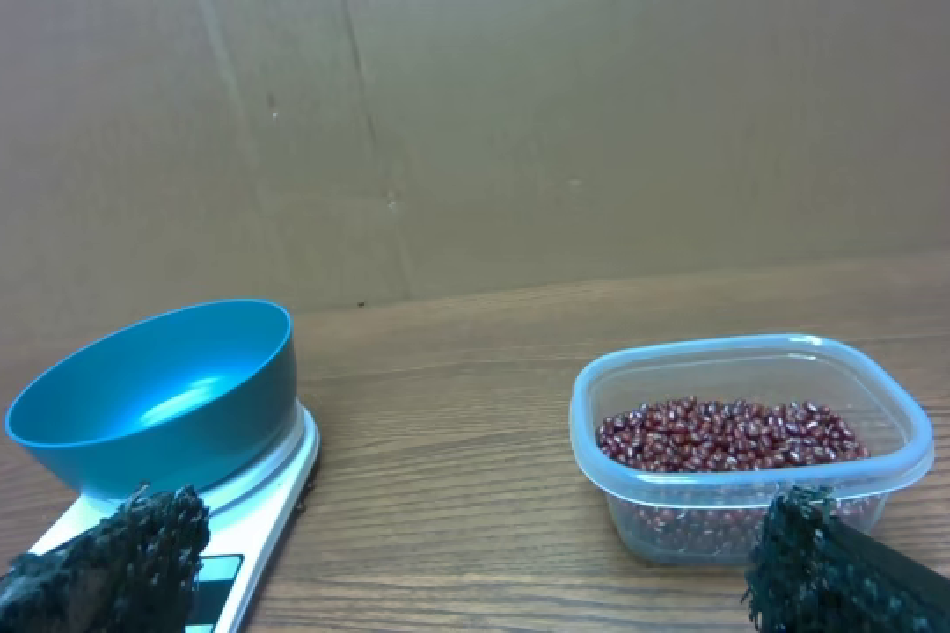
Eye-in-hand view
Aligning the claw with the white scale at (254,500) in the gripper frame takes 14 centimeters left and 18 centimeters down.
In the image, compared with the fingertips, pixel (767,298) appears higher.
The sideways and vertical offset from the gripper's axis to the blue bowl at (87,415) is 27 centimeters left and 15 centimeters down.
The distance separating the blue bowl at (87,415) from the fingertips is 40 centimeters.
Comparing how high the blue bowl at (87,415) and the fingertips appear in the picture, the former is higher.
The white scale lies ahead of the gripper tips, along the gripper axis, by 20 centimeters.
